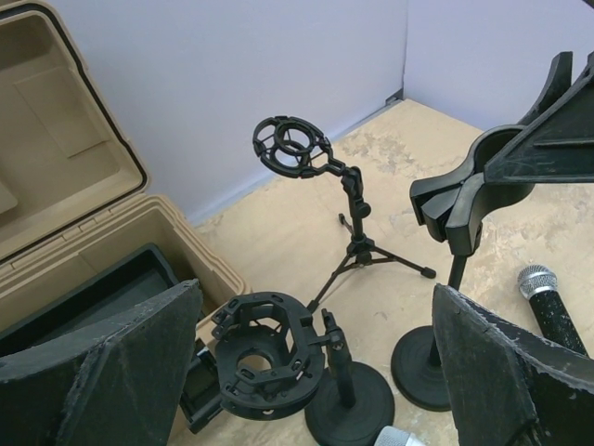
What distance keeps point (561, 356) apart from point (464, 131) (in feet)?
2.732

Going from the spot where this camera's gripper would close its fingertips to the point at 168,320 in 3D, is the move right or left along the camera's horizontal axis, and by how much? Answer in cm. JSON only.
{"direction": "left", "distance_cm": 4.5}

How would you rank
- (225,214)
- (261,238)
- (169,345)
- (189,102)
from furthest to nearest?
(225,214), (261,238), (189,102), (169,345)

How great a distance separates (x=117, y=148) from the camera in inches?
20.29

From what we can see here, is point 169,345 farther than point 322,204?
No

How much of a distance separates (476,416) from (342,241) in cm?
57.1

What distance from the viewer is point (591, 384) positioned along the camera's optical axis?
5.7cm

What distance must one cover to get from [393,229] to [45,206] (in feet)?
1.617

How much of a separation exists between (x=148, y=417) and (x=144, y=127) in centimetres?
58.3

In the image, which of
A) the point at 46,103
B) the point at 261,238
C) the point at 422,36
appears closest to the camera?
the point at 46,103

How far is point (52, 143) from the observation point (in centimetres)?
49.5

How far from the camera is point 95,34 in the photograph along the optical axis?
1.717 feet

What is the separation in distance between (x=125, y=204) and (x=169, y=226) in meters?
0.062

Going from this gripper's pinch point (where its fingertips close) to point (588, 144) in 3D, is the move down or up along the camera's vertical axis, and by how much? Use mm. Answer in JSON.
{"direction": "up", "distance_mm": 71}

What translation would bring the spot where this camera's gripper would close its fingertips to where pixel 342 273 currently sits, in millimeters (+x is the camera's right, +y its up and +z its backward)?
(64, -54, -474)

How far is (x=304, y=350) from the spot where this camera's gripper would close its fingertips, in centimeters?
17.9

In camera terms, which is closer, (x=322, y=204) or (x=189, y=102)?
(x=189, y=102)

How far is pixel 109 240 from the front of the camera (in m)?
0.527

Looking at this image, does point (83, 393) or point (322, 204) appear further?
point (322, 204)

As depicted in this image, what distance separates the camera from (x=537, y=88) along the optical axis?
0.697 metres

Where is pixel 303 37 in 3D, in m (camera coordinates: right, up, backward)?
(0.014, 0.331, -0.715)

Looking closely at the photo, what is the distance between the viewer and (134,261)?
0.543 m

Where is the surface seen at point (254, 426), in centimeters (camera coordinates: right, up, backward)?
(-5.0, -24.6, -48.7)

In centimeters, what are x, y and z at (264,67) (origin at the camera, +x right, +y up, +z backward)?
(-5.5, 26.8, -69.8)

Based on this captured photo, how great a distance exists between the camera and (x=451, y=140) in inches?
31.77

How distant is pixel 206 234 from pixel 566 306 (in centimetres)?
58.3

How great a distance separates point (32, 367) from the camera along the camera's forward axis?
0.246 ft
